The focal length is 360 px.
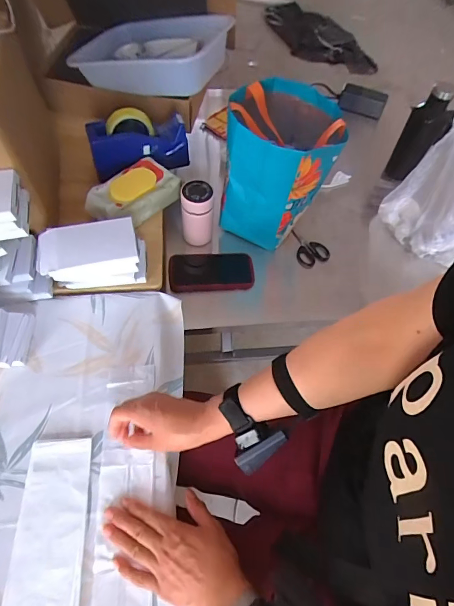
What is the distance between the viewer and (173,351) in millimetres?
624

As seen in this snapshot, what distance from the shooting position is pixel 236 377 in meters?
1.139

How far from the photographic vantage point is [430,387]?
26.3 cm

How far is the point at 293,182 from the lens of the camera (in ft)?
2.105

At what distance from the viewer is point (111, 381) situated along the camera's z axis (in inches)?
22.72

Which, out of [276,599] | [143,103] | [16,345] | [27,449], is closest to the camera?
[276,599]

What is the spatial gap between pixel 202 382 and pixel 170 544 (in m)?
0.699

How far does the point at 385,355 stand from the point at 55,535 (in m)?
0.464

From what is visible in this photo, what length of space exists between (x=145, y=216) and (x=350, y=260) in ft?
1.454

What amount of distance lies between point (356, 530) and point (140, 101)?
36.47 inches

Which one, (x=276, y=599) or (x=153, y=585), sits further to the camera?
(x=153, y=585)

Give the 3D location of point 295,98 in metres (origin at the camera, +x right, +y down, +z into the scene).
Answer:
(0.138, -0.409, 0.728)

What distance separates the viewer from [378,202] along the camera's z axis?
2.972 ft

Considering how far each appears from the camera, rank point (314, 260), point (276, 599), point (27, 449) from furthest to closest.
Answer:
point (314, 260) > point (27, 449) > point (276, 599)

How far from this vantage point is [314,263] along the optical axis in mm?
789

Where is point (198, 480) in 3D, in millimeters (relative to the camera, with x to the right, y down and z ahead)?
(-43, 268, 552)

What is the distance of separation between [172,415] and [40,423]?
0.230 m

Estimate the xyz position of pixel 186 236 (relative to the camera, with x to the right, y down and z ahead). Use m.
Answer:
(-0.086, -0.141, 0.779)

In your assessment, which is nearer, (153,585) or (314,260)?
(153,585)

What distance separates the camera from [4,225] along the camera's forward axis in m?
0.527

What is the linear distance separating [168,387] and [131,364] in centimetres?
7.6

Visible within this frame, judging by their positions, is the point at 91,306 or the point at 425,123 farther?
the point at 425,123

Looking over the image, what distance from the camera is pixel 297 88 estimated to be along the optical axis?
28.04 inches
